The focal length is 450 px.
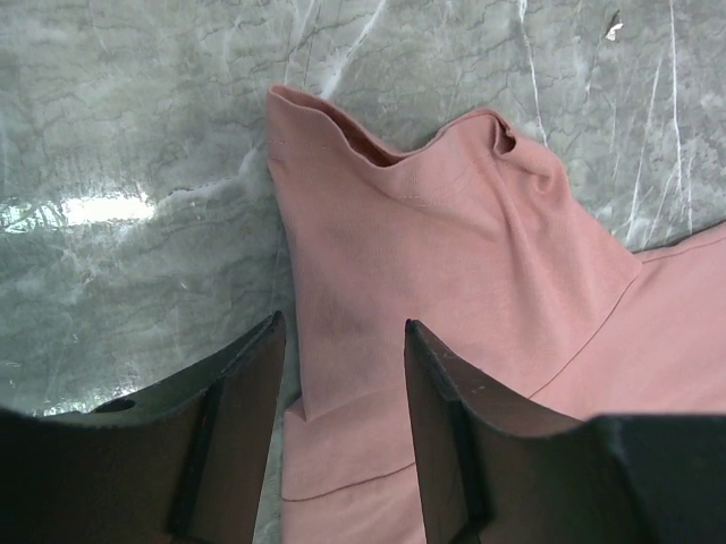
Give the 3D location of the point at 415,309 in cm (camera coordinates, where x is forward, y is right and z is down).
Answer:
(21.5, 2.6, 1.7)

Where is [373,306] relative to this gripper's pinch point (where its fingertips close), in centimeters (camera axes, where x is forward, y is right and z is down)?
(5.7, 1.2, -0.3)

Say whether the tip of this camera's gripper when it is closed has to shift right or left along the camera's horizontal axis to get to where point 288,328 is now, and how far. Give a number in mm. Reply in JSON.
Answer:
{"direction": "left", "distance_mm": 26}

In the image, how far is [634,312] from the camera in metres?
0.27

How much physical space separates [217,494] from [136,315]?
110mm

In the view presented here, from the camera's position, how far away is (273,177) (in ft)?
0.58

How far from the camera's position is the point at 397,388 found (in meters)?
0.22

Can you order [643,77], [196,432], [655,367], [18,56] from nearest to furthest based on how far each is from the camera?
[196,432] → [18,56] → [643,77] → [655,367]

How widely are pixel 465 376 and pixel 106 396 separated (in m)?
0.15

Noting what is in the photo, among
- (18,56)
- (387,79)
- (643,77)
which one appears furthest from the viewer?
(643,77)

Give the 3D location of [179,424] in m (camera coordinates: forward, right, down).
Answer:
(0.067, -0.027, 0.023)

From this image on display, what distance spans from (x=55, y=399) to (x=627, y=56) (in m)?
0.32

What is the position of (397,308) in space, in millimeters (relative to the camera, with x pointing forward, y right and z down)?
(211, 17, 16)

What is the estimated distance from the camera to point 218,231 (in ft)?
0.58

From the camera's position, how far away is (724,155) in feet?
0.91

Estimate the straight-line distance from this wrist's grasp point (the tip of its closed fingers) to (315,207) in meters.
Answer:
0.06

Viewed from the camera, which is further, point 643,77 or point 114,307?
point 643,77

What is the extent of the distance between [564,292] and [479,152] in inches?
3.74

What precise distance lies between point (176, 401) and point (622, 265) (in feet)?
0.80

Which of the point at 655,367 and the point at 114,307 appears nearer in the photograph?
the point at 114,307

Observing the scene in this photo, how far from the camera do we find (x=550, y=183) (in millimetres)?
211

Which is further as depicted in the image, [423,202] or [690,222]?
[690,222]

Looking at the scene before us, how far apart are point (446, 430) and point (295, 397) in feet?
0.45

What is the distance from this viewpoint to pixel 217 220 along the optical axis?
6.93 inches

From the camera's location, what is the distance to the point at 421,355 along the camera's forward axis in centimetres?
11.1

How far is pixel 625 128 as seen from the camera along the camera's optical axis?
244mm

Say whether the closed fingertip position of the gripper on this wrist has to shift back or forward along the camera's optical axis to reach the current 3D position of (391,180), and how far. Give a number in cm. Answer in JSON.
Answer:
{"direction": "forward", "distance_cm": 2.1}
